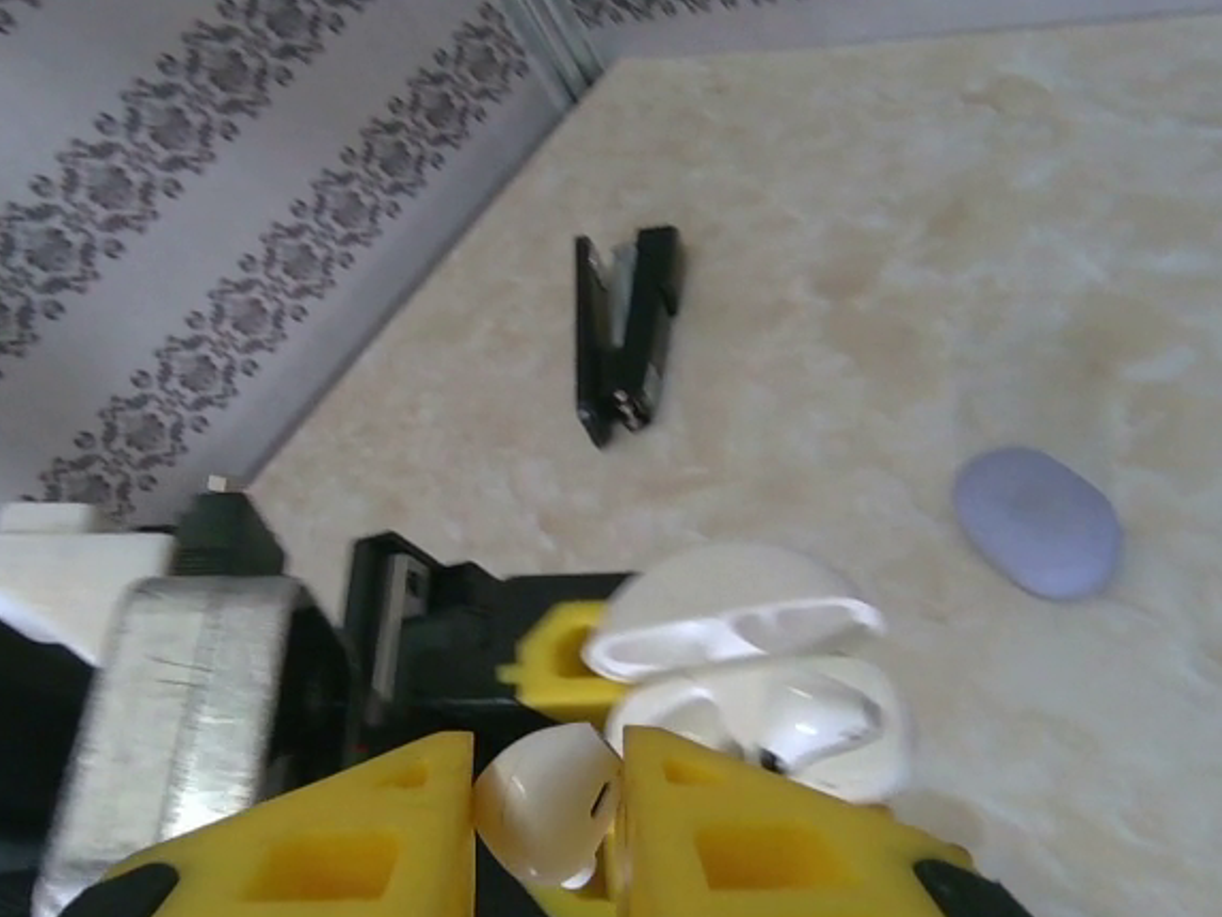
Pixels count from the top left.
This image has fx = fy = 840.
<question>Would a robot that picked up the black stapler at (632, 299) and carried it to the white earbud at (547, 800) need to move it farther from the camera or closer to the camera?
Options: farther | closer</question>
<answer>closer</answer>
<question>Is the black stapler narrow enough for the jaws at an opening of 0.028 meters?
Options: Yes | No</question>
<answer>No</answer>
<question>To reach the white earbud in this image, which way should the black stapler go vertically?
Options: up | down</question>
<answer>down</answer>
